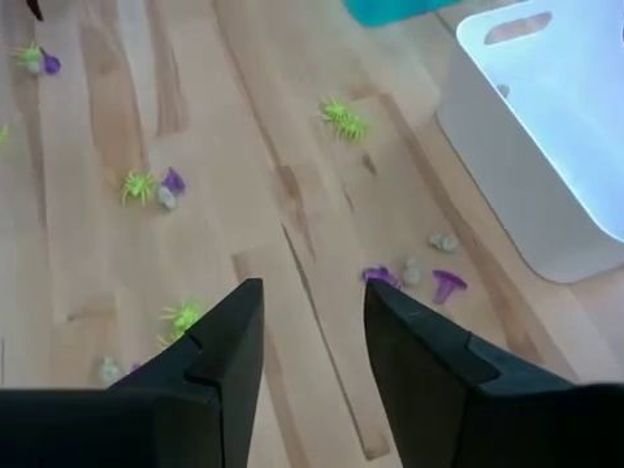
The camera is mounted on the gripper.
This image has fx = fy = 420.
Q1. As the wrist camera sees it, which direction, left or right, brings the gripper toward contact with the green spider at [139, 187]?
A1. Left

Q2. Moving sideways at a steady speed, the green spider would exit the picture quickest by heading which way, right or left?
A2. Left

